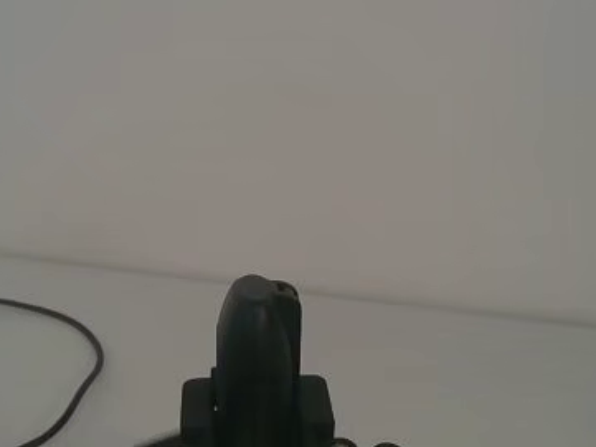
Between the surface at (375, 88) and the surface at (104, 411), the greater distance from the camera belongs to the surface at (375, 88).
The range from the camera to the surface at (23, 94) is twenty-one inches.
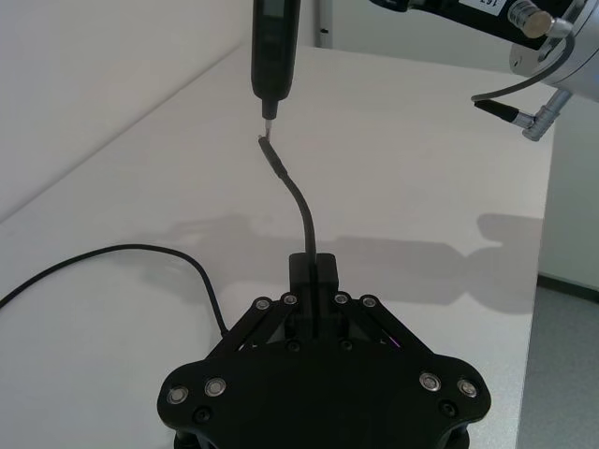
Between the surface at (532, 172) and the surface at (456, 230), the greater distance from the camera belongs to the surface at (532, 172).
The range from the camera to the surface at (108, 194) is sixteen inches.
